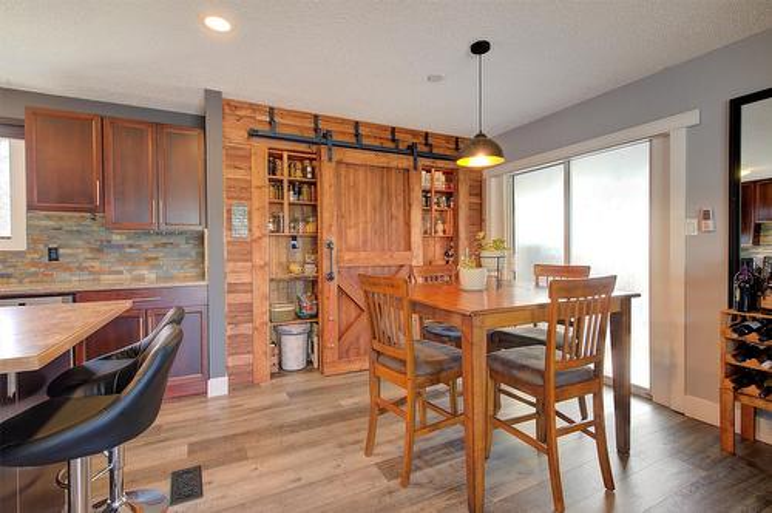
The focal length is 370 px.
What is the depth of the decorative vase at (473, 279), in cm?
236.1
